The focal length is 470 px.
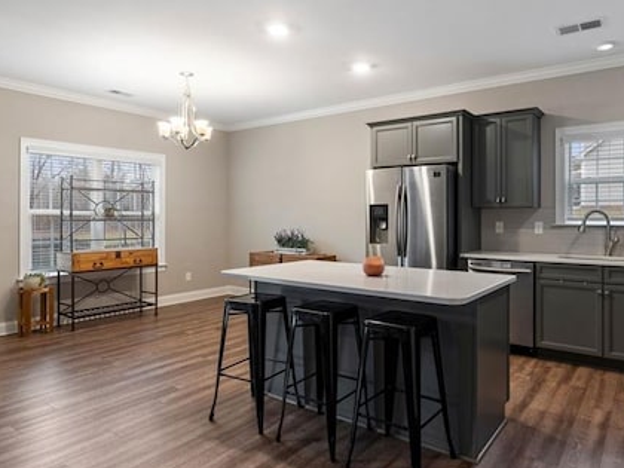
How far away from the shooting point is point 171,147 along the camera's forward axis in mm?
6846

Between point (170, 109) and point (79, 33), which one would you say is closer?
point (79, 33)

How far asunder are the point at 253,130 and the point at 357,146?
78.7 inches

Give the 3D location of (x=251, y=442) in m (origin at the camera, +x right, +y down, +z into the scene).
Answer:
(-0.33, 1.17, 2.77)

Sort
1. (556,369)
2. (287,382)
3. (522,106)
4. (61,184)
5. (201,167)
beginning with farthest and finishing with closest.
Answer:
(201,167) → (61,184) → (522,106) → (556,369) → (287,382)

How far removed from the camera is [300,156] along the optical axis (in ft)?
21.9

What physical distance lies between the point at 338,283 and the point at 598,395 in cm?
213

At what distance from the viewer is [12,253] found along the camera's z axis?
5.43 meters

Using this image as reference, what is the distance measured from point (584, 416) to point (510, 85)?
10.7 ft

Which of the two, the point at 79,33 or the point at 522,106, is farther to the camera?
the point at 522,106

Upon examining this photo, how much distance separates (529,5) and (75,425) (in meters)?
4.02

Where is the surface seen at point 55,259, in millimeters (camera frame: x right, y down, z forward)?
(-2977, 279, 5821)

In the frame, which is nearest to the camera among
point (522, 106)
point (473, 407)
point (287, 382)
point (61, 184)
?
point (473, 407)

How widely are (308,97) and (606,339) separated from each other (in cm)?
412

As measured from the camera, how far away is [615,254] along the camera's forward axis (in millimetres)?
4097

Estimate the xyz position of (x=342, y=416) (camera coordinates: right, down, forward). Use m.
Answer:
(0.20, 1.15, 3.04)

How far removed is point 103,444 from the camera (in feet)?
9.18

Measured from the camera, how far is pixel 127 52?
168 inches

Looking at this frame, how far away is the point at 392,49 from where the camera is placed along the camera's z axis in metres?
4.03

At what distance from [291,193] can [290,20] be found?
11.5ft

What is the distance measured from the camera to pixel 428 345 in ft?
8.57

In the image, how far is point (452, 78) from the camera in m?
4.82

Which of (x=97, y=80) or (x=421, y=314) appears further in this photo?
(x=97, y=80)
